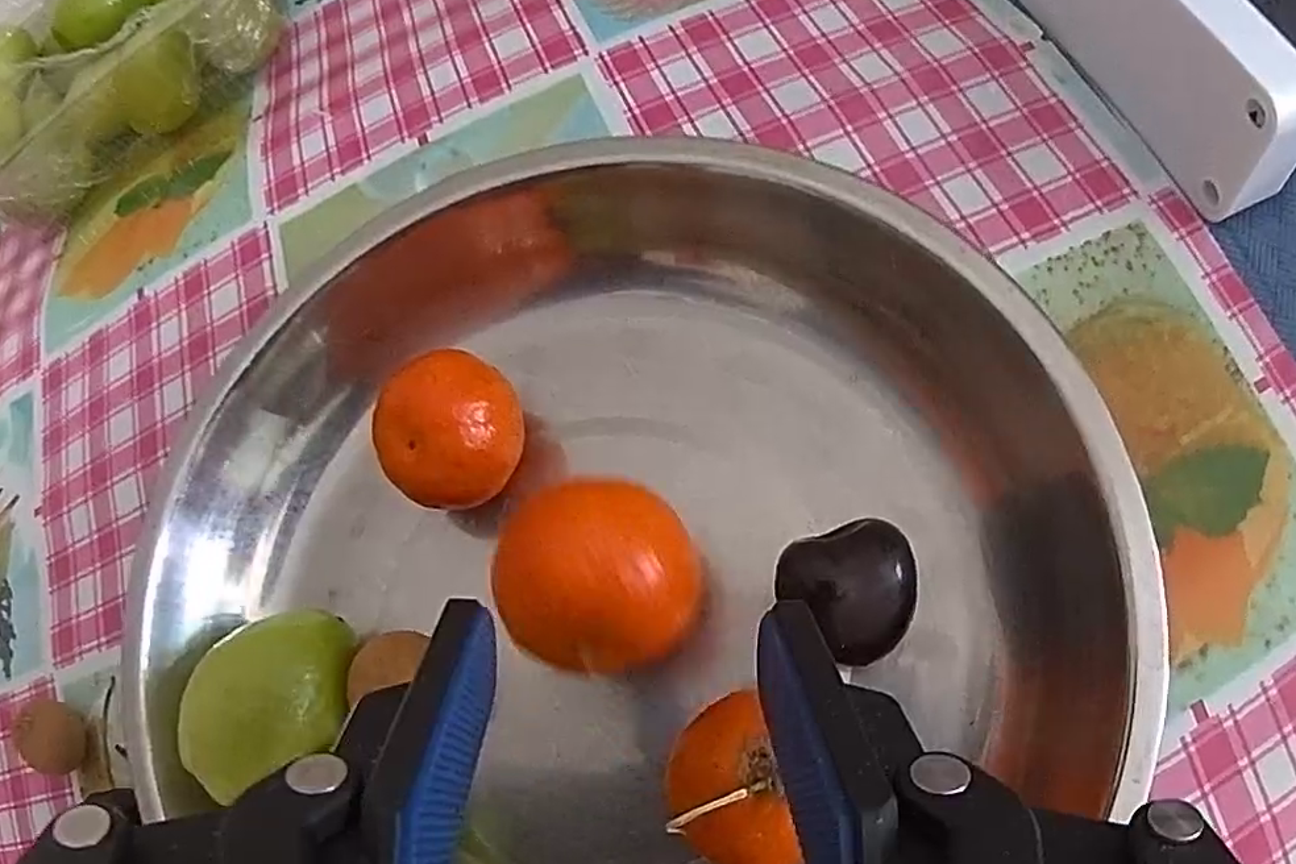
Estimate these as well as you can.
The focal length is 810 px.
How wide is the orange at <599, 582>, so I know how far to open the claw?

roughly 1.7 in

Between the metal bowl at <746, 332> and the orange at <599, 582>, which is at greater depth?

the metal bowl

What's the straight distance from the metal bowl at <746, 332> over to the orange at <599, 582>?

roughly 3.0 in

